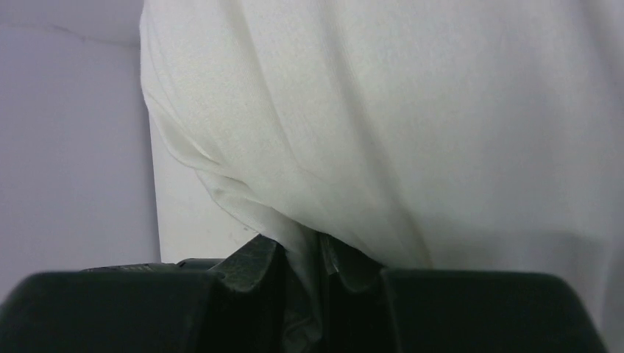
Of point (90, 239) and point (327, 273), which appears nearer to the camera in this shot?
point (327, 273)

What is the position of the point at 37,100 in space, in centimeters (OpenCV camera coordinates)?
(-56.2, -15.7, 65.2)

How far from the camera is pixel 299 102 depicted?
0.102 m

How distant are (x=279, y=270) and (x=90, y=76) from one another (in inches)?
32.79

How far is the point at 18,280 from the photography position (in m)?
0.648

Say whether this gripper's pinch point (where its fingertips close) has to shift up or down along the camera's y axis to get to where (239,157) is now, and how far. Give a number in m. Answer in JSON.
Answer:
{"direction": "up", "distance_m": 0.025}

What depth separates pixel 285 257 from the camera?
101 mm

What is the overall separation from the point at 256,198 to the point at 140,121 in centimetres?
81.4

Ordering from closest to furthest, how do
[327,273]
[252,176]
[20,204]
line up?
[327,273], [252,176], [20,204]

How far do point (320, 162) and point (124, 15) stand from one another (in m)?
0.699

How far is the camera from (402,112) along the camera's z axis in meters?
0.095

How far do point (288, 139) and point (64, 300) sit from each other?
8.0 centimetres

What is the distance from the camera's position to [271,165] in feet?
0.357

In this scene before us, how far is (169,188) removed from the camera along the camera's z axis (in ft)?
2.497

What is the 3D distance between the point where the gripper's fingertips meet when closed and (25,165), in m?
0.762

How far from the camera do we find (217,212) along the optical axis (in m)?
0.622

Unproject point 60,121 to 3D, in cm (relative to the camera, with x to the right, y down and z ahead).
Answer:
(-53.9, -11.8, 68.3)

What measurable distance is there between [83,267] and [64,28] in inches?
20.86

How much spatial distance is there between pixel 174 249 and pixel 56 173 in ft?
0.990

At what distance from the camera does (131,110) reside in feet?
2.575

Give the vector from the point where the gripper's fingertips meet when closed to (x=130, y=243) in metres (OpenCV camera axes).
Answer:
(-0.452, 0.154, 0.657)

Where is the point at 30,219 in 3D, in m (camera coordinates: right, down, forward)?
(-0.580, 0.090, 0.656)

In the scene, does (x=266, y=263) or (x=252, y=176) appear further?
(x=252, y=176)

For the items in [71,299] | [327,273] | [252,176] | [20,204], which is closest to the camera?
[71,299]

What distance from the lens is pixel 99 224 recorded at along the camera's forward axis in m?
0.752

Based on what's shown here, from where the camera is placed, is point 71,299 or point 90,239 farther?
point 90,239

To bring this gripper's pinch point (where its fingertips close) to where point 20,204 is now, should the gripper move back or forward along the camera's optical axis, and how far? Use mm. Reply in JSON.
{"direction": "forward", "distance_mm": 494}
